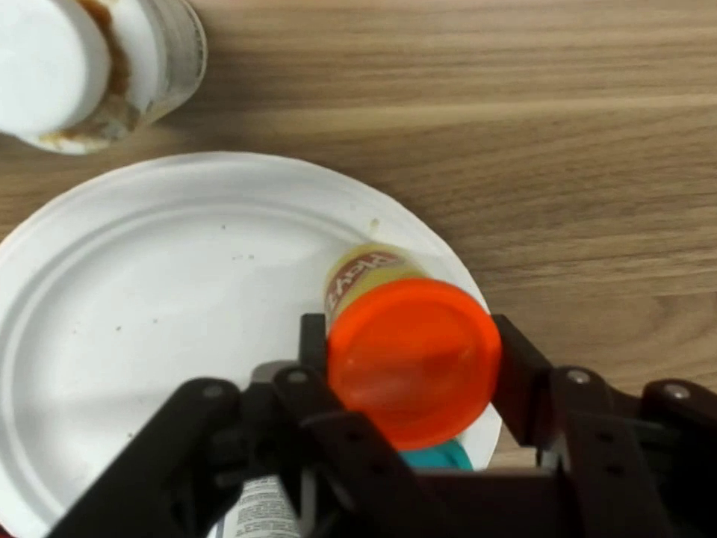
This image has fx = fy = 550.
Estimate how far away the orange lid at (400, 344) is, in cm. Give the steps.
Actual size ≈ 4.9 cm
Opposite edges: (351, 304), (481, 412)
Size in pixels = sqrt((481 - 351)^2 + (412 - 304)^2) = 169 px
Depth = focal length * actual size / size in pixels = 550 * 4.9 / 169 = 15.9 cm
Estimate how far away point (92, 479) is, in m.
0.237
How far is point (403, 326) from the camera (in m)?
0.151
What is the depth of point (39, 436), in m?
0.220
